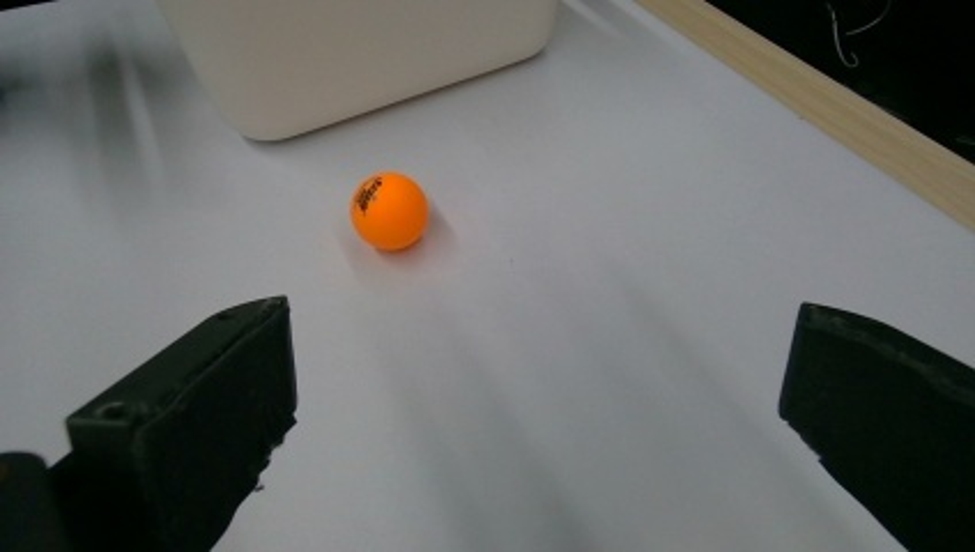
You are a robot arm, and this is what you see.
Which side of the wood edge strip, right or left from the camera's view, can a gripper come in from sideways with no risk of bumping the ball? right
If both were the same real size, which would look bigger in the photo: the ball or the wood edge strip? the ball
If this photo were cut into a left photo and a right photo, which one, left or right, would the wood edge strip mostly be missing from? left
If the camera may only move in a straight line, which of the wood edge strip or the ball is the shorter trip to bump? the ball
